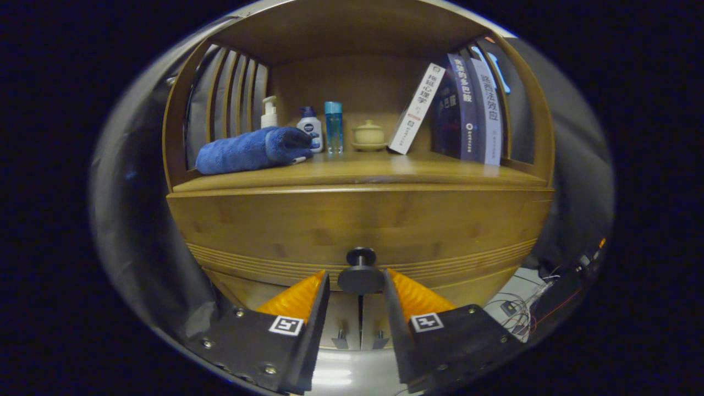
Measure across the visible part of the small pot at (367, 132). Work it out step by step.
Physical span ≈ 6.2 cm
Edges: (353, 131), (383, 131)
Span in the image = 383 − 353 = 30 px
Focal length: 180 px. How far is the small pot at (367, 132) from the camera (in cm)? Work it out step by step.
Depth = focal length × physical span ÷ span in the image = 180 × 6.2 ÷ 30 = 37.2 cm
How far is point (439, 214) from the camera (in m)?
0.144
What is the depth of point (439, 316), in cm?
6.2
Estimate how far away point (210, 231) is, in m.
0.155
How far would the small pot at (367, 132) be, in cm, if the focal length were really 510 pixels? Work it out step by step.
Depth = focal length × physical span ÷ span in the image = 510 × 6.2 ÷ 30 = 105.4 cm
